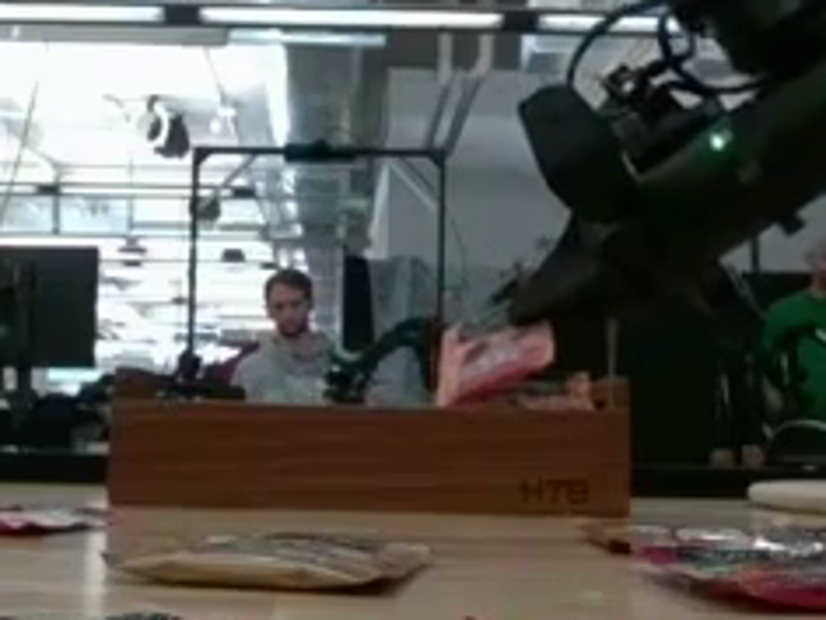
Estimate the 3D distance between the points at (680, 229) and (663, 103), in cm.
7.3
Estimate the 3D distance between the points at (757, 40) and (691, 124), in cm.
4.7
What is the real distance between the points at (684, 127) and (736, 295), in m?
0.092
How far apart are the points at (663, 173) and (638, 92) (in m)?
0.047
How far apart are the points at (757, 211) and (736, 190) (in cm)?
1.5
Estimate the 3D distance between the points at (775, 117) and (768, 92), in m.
0.015
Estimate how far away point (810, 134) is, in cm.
49.5
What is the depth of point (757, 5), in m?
0.510
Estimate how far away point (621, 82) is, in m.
0.553
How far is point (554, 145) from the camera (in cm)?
48.9
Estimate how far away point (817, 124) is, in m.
0.493
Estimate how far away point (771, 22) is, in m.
0.506
